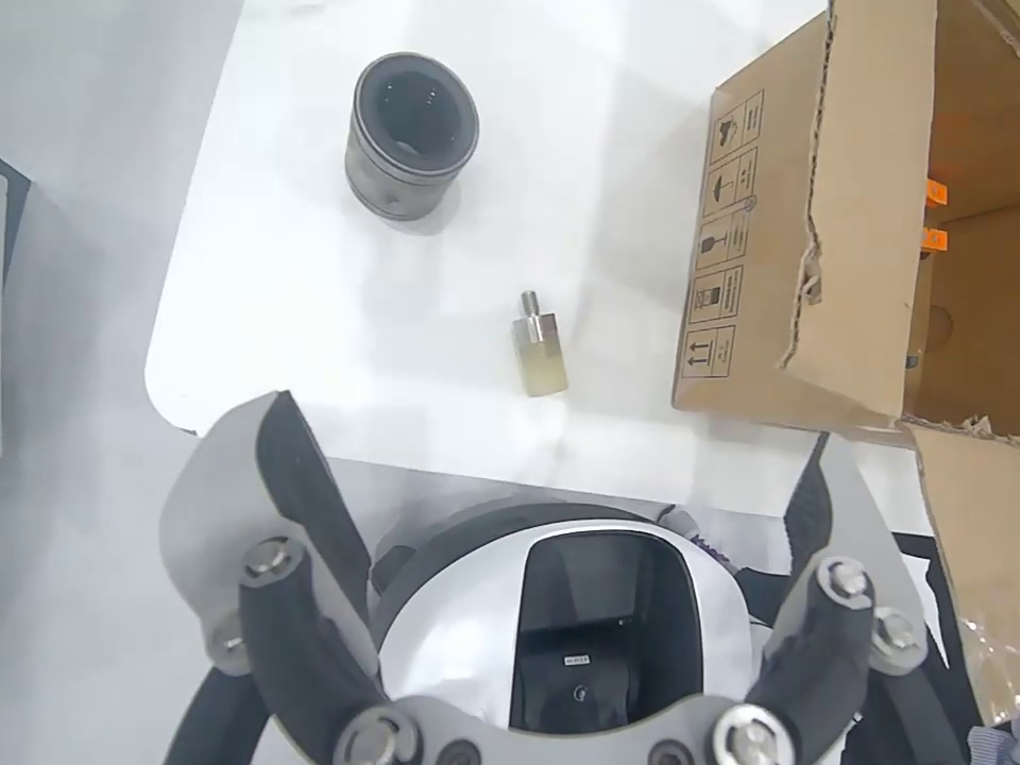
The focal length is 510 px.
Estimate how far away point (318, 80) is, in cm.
25.0
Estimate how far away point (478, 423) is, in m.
0.299
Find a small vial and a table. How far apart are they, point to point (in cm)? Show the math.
Small vial: pixel (539, 351), depth ≈ 29.5 cm
Table: pixel (571, 17), depth ≈ 31.2 cm
Difference in the image plane ≈ 21.4 cm
Depth difference = 31.2 - 29.5 = 1.7 cm
Straight-line distance = √(difference in the image plane² + depth difference²) = √(21.4² + 1.7²) = 21.5 cm
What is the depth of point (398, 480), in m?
0.851
